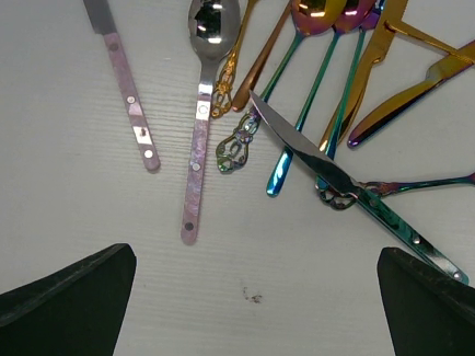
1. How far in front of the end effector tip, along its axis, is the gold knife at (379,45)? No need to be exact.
Roughly 0.26 m
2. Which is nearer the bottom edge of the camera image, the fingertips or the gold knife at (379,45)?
The fingertips
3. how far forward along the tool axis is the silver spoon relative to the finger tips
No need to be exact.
Roughly 0.24 m
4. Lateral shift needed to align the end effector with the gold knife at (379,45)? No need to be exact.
Right by 0.10 m
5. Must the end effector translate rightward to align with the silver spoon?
No
